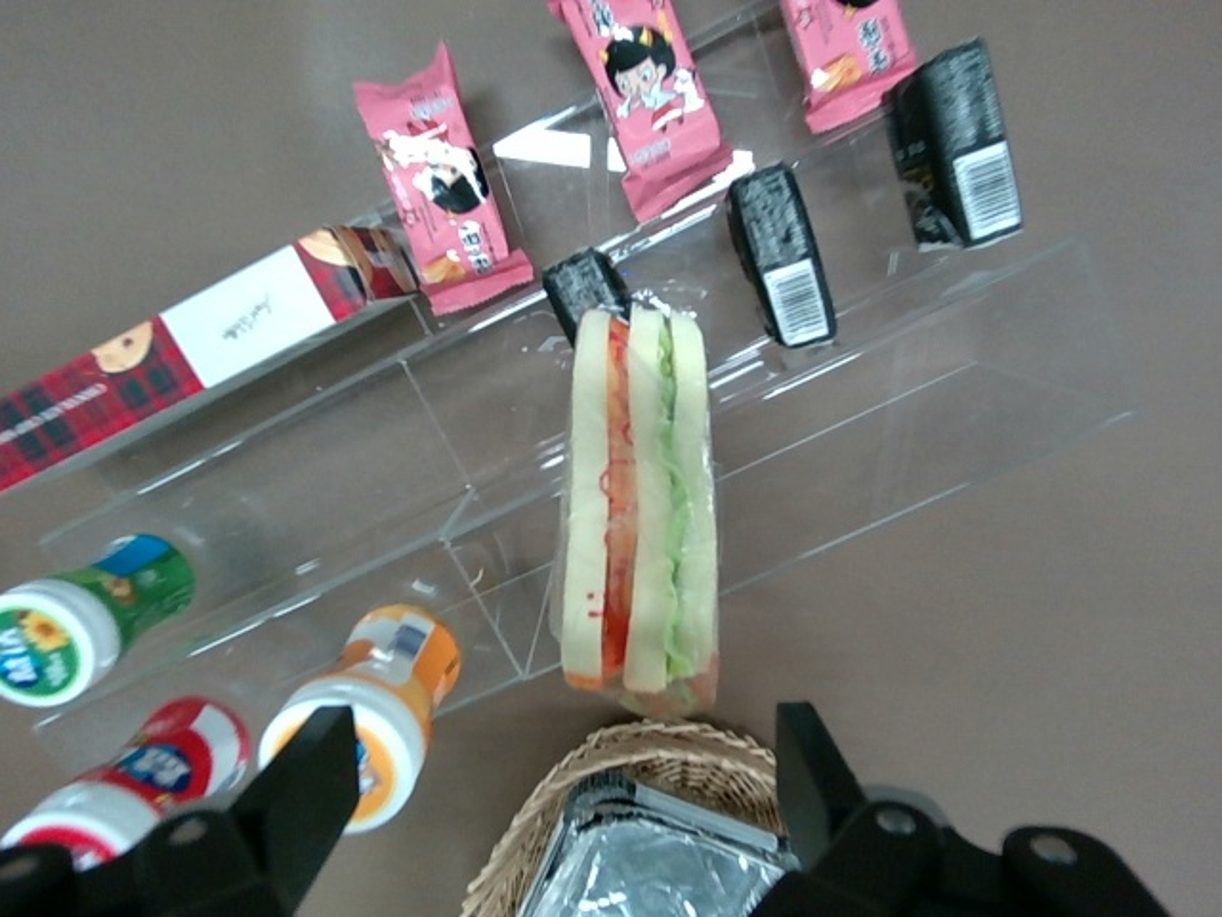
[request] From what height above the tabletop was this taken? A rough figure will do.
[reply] about 452 mm
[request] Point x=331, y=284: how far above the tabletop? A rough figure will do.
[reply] about 112 mm
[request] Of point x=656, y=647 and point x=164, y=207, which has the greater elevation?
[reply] point x=656, y=647
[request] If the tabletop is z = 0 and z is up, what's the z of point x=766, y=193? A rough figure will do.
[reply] about 145 mm
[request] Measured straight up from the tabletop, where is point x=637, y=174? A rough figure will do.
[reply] about 65 mm
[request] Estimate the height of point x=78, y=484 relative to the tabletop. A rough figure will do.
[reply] about 0 mm
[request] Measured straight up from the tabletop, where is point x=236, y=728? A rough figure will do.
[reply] about 157 mm
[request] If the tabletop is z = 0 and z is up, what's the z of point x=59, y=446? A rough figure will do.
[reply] about 113 mm
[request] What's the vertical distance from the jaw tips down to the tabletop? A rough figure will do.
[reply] about 314 mm
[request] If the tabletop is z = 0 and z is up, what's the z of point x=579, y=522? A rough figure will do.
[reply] about 224 mm
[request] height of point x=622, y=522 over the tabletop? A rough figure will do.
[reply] about 223 mm
